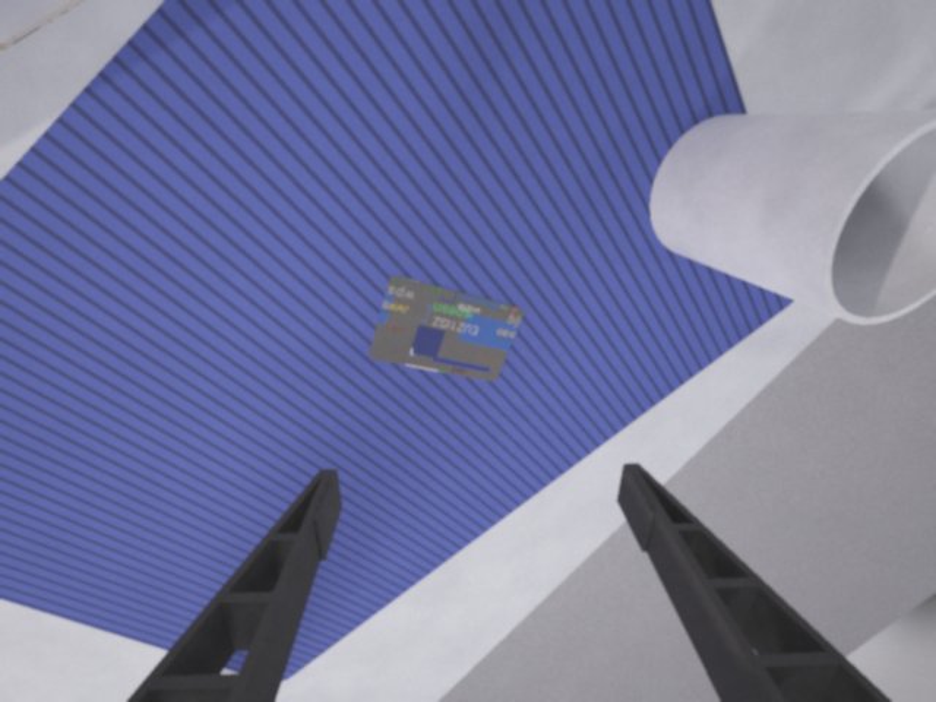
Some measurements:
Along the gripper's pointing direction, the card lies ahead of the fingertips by 5.0 in.
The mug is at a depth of 6.6 in.
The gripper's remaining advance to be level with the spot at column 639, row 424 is 6.5 in.
